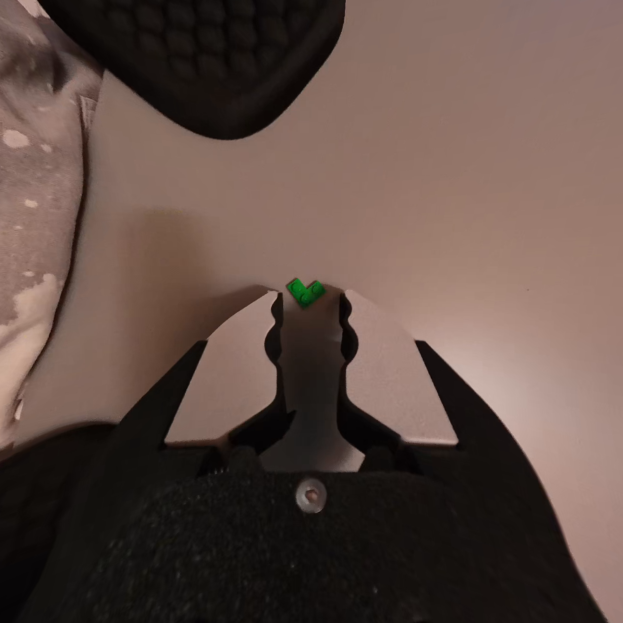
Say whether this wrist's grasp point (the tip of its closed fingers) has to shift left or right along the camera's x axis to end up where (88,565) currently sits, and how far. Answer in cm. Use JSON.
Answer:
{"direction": "left", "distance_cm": 3.8}

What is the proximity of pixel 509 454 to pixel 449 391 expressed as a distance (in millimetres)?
19

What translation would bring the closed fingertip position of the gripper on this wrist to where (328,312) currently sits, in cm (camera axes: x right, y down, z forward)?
(1.0, 0.9, 0.4)

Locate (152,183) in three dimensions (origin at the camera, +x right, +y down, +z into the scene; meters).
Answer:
(-0.093, -0.075, 0.153)

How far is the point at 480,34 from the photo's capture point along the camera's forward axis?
0.148 metres

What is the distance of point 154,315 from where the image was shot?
151 millimetres

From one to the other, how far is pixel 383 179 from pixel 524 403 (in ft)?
0.481

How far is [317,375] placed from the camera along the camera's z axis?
0.148 m

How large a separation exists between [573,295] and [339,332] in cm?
13.0

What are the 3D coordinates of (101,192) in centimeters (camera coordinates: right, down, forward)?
(-12.4, -7.0, 15.4)

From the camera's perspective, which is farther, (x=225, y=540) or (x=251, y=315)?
(x=251, y=315)

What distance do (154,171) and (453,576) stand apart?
0.663ft

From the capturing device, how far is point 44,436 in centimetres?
15.1

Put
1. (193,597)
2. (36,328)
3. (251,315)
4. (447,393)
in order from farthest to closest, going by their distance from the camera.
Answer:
(36,328), (251,315), (447,393), (193,597)

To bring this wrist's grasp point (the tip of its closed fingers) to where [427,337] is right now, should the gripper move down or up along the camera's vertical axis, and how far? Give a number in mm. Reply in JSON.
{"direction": "down", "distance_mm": 23}

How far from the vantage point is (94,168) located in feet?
0.506

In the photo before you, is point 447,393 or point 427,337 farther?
point 427,337

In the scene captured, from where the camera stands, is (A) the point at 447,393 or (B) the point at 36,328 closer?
(A) the point at 447,393

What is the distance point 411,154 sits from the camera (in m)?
0.148

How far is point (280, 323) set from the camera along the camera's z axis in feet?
0.403

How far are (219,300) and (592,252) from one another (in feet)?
0.687

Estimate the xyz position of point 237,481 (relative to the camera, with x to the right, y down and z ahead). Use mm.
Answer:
(-15, 33, 51)

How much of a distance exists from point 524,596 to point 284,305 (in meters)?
0.128

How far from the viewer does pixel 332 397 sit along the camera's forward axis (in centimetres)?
14.7

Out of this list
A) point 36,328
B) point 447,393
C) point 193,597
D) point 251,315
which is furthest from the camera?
point 36,328

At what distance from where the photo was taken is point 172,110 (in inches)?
5.72

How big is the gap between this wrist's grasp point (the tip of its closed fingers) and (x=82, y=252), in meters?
0.137
